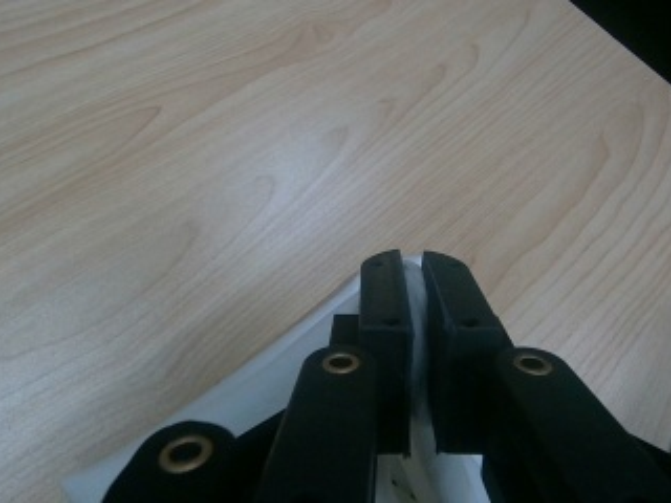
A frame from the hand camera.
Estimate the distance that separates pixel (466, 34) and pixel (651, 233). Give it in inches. approx 6.5 in
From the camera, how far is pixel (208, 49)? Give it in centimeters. That's 24.6 cm.
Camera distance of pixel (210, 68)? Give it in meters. It's 0.240 m away.
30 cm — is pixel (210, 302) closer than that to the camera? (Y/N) Y
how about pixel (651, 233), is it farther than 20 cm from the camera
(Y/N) Y
